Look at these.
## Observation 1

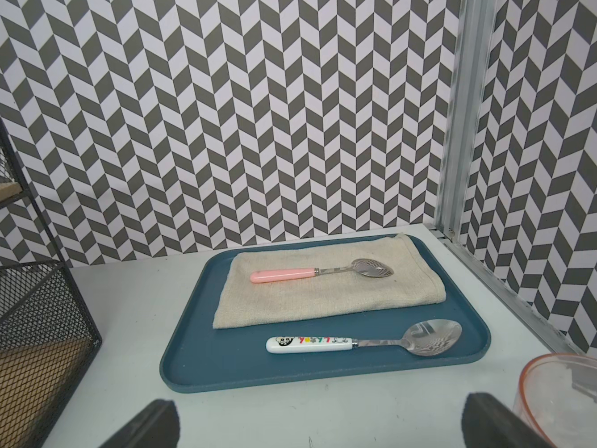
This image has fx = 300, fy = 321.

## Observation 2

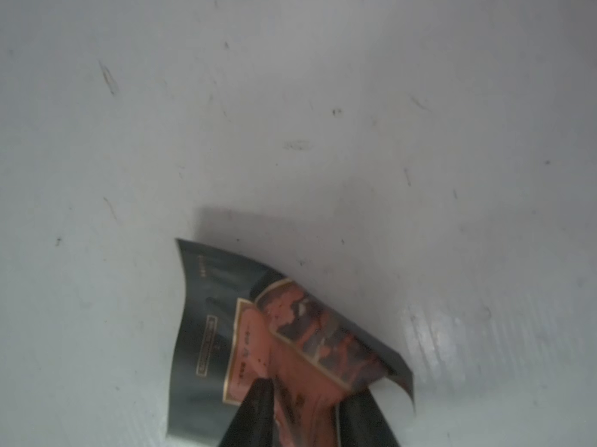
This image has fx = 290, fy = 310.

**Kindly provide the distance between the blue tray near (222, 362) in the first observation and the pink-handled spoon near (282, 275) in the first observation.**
The distance is about 13.0 centimetres.

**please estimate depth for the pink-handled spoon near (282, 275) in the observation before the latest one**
About 38.5 centimetres from the camera.

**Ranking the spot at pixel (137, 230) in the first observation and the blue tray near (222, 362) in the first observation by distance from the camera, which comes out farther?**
The spot at pixel (137, 230) in the first observation is further away.

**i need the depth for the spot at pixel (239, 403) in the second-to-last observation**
That's 25.0 centimetres.

